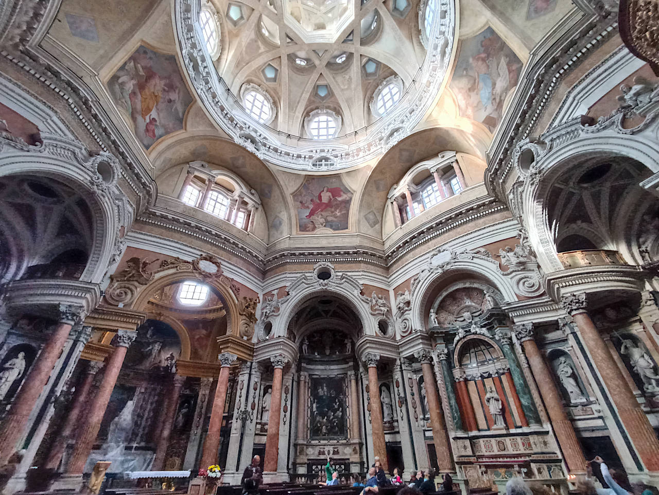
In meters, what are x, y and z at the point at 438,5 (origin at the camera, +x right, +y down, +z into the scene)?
(4.97, -11.00, 14.77)

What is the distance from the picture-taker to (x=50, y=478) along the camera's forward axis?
9648mm

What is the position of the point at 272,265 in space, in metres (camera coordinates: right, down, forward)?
(-2.99, 0.93, 16.94)

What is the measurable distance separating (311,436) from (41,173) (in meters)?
14.2

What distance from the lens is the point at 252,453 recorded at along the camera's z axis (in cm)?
1262

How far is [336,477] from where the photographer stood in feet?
37.2

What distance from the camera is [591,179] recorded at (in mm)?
10781

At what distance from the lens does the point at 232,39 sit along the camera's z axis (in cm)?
1934

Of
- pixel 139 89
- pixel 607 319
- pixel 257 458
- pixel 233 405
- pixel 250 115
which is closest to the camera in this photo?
pixel 257 458

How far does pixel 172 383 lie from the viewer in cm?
1828

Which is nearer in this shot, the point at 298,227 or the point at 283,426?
the point at 283,426

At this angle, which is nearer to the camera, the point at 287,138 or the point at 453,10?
the point at 453,10

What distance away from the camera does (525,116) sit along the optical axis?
10.6 metres

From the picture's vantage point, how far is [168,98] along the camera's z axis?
14016 millimetres

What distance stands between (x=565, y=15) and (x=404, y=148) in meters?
8.65

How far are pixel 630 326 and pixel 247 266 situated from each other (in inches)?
584

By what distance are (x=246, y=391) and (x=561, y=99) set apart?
49.6ft

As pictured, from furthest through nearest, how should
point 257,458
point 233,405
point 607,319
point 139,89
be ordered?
point 233,405 > point 139,89 > point 607,319 > point 257,458

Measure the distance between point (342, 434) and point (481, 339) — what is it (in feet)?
25.3

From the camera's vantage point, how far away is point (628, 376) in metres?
9.70

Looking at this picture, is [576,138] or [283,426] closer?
[576,138]

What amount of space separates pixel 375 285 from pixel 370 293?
1.83 feet

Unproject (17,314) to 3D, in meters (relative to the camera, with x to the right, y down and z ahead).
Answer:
(-10.53, 2.25, 10.97)
